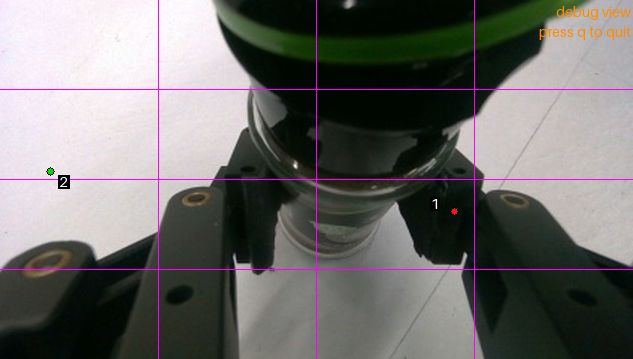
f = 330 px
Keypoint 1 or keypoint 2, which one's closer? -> keypoint 1
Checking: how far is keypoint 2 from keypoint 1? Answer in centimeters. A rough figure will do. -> 16 cm
